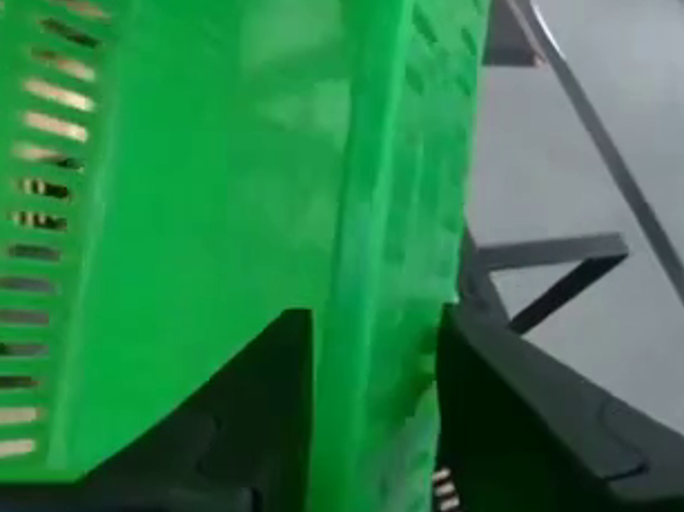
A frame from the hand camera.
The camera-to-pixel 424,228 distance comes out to 113 mm.
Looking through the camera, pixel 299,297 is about 177 mm away.
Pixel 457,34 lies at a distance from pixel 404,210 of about 39 mm.
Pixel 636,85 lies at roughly 2287 mm from the camera.
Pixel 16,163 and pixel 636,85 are 2393 mm apart.
